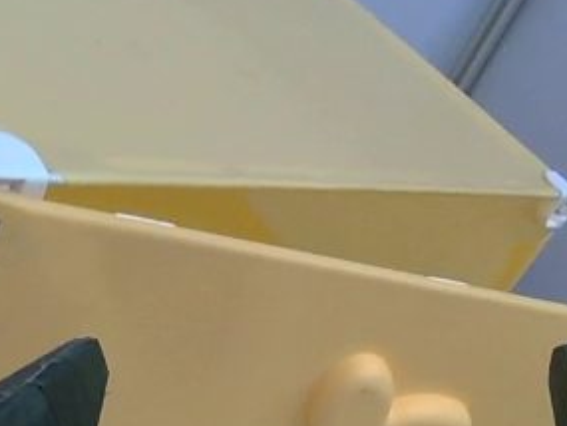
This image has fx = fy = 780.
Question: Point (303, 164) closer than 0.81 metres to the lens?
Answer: Yep.

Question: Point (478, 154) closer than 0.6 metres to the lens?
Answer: Yep.

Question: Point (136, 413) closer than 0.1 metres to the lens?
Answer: Nope.

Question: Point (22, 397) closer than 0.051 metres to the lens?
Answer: Nope.

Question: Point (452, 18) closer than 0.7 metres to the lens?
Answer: Nope.

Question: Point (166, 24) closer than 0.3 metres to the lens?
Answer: Nope.

